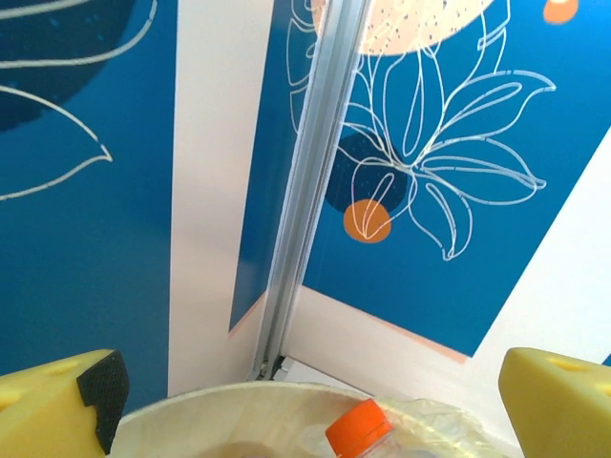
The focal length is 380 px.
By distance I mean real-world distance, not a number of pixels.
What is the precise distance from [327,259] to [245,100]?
10.94 inches

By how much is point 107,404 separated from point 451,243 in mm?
421

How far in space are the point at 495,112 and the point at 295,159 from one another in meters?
0.215

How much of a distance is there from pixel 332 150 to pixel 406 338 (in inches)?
10.91

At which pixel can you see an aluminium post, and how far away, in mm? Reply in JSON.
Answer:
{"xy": [305, 190], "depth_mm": 465}

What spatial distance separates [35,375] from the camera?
7.7cm

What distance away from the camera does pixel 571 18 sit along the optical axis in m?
0.329

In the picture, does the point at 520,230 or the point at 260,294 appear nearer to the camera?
the point at 520,230

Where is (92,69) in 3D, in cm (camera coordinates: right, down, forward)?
(-9.4, -7.0, 16.3)

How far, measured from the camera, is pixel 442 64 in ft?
1.242

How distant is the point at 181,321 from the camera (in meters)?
0.322

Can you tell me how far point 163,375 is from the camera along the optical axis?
32.4 centimetres

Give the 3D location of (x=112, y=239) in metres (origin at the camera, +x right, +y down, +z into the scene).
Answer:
(-0.109, 0.006, 0.210)

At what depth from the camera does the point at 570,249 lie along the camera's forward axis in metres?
0.399

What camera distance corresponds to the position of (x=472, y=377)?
505mm

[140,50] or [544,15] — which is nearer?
[140,50]

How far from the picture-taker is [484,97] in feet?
1.233

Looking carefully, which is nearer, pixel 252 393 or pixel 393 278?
pixel 252 393

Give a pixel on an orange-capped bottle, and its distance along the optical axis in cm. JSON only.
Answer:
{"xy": [363, 431], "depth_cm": 17.7}
